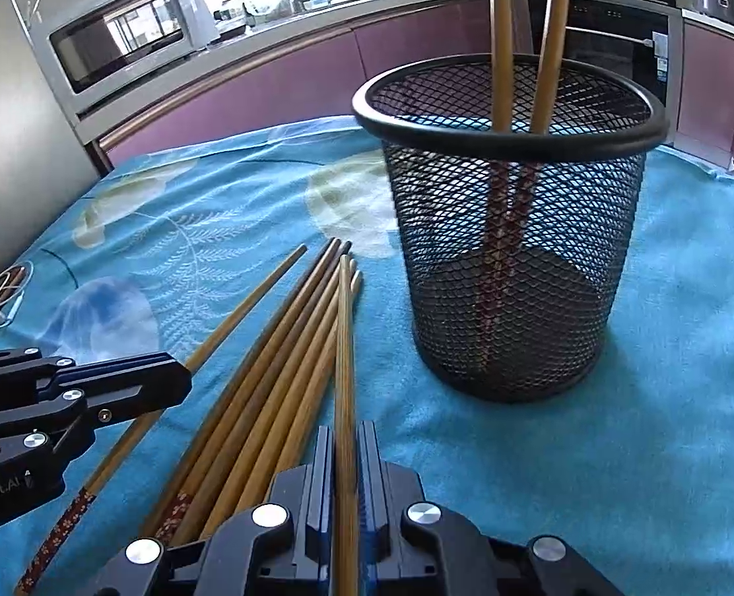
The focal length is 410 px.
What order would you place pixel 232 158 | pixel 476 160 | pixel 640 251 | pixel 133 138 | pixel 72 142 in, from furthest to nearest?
pixel 133 138, pixel 72 142, pixel 232 158, pixel 640 251, pixel 476 160

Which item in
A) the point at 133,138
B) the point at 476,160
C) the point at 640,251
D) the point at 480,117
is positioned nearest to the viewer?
the point at 476,160

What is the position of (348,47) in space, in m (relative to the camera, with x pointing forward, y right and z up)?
(0.943, -0.039, 0.678)

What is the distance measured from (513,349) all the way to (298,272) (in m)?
0.127

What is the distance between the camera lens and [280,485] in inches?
3.60

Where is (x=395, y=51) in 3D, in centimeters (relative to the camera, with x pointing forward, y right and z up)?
(109.4, 9.8, 77.3)

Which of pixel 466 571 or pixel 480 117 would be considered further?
pixel 480 117

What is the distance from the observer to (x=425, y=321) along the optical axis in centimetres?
14.5

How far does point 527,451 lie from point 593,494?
0.028 metres

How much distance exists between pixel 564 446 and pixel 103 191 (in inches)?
21.03

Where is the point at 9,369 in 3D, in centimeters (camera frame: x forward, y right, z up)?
(11.3, -14.2, -2.4)

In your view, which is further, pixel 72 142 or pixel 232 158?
pixel 72 142

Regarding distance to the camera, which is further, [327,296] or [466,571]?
[327,296]

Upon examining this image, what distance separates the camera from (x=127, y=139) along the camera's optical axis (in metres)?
0.591

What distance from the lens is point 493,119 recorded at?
0.126m

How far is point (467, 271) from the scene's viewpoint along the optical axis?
0.108 meters

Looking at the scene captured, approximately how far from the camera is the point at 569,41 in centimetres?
163.3

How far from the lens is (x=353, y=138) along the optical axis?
311mm

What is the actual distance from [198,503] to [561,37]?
0.208 m

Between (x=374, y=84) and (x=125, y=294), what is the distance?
21.7cm

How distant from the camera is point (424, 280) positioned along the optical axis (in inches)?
5.01

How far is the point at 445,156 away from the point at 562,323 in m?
0.062

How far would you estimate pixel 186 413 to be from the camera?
6.36 inches
